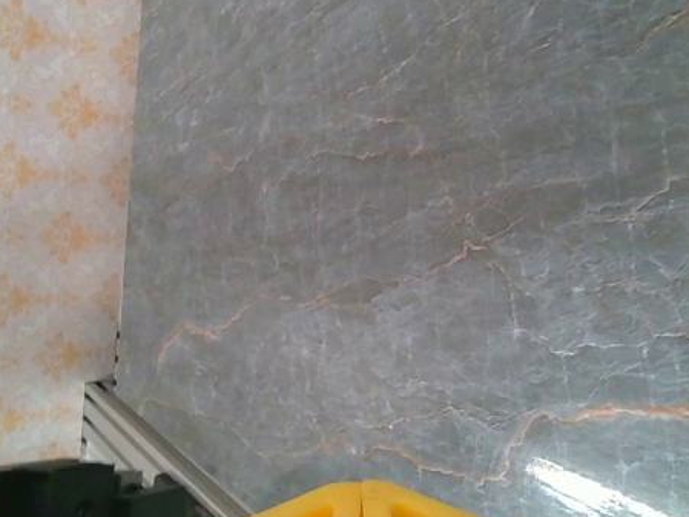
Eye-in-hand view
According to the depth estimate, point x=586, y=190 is 27.4 centimetres from the camera.
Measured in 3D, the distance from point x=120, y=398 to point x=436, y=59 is 52.4 centimetres.
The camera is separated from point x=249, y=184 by 47.9 centimetres.
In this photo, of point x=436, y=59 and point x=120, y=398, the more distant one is point x=120, y=398.
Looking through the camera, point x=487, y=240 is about 31.4 centimetres away.
